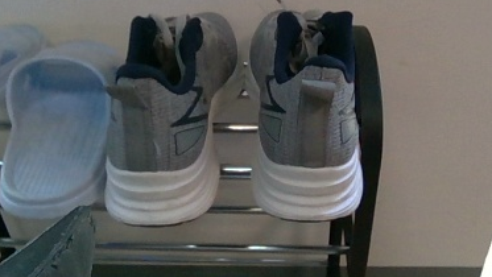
The forward distance from the fingertips along the tool axis to the sneakers seen at 165,127 is 20.3 cm.
To reach the sneakers seen at 165,127, the hand has to go left.
The lateral offset of the slides seen at 53,127 from the gripper fingertips is 19.0 cm left.
